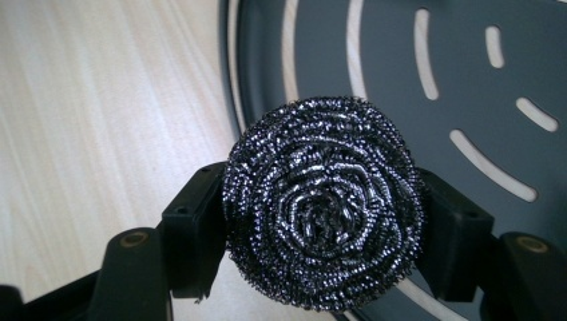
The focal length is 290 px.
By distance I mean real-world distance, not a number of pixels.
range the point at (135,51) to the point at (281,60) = 10.0 cm.
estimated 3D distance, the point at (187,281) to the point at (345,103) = 5.3 cm.
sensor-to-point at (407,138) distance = 16.9 cm.
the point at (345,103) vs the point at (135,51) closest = The point at (345,103).
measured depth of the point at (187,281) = 6.4 cm.
